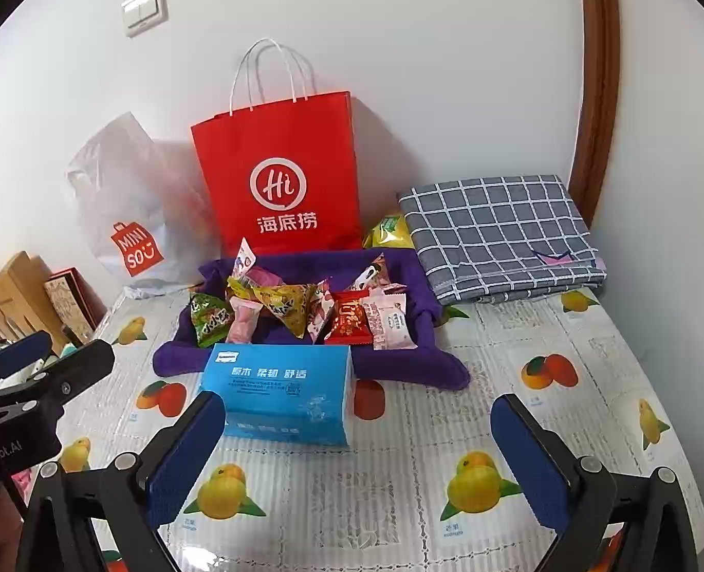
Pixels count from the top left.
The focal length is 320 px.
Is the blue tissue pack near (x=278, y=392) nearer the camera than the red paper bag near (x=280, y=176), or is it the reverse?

The blue tissue pack

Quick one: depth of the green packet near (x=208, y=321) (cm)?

39.3 cm

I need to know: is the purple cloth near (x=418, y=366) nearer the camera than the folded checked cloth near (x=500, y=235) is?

Yep

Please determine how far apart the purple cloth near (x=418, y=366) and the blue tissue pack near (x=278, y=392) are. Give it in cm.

14.9 cm

